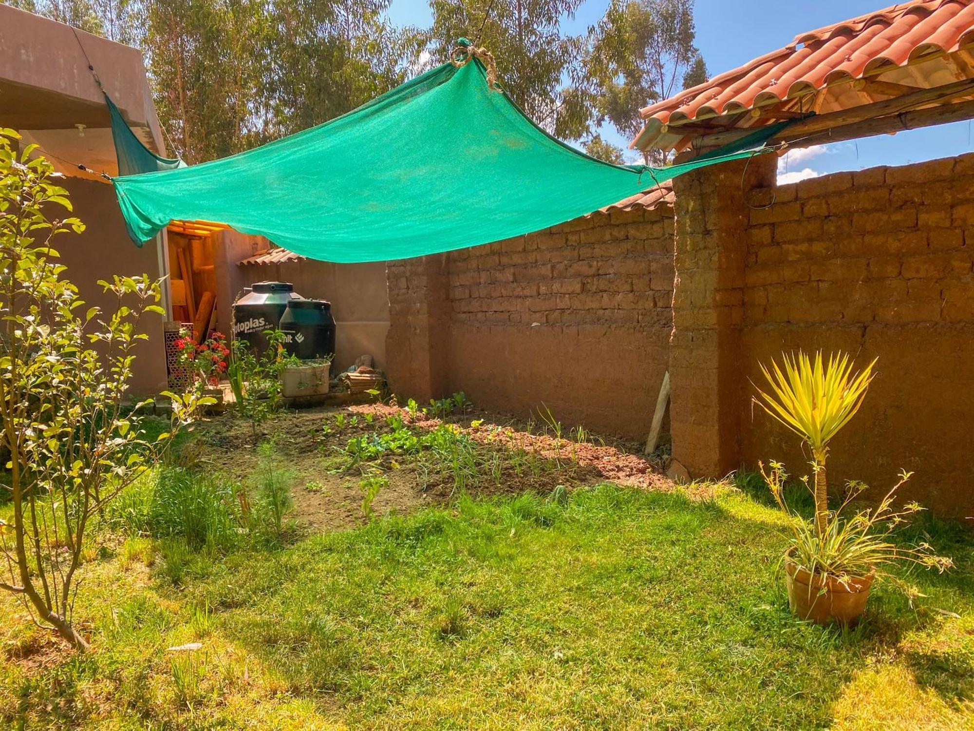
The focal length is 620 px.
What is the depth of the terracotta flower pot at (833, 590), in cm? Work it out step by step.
Endpoints: (786, 582), (868, 598)
Real size ≈ 31.8 cm
Size in the image = sqrt((868 - 786)^2 + (598 - 582)^2) = 84 px
Depth = focal length * real size / size in the image = 620 * 31.8 / 84 = 234.7 cm
